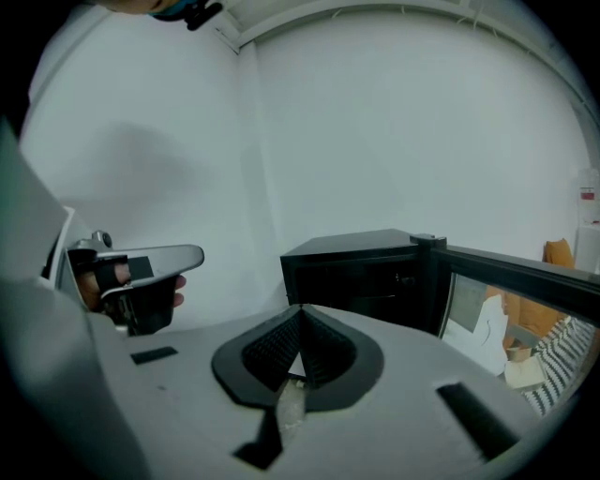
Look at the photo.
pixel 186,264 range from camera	4.6 inches.
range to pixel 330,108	21.9 inches.
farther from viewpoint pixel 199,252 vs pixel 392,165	Pixel 392,165.
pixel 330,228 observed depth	25.7 inches.
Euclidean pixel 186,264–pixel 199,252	0.8 inches.
